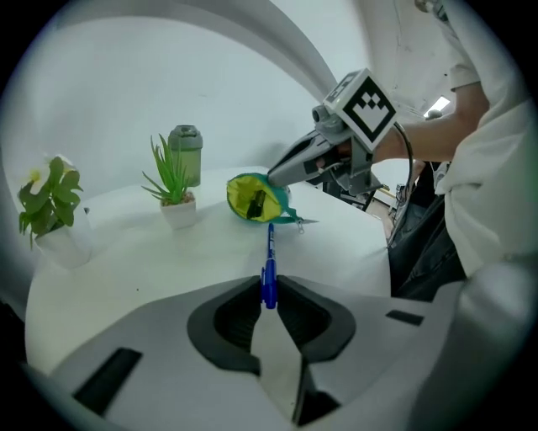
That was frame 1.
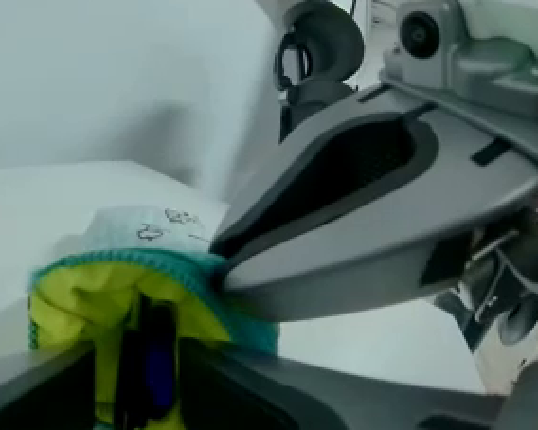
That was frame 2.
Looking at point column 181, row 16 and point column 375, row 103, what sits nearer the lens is point column 375, row 103.
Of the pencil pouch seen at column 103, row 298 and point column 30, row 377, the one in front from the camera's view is point column 30, row 377.
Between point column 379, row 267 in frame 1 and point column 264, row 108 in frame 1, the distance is 80.1 cm.
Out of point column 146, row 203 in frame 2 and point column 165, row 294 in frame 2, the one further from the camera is point column 146, row 203 in frame 2.
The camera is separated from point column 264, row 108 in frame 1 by 56.5 cm.
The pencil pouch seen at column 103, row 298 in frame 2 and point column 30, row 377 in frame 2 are 4.6 cm apart.
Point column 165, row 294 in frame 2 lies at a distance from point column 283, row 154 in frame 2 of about 8.0 cm.
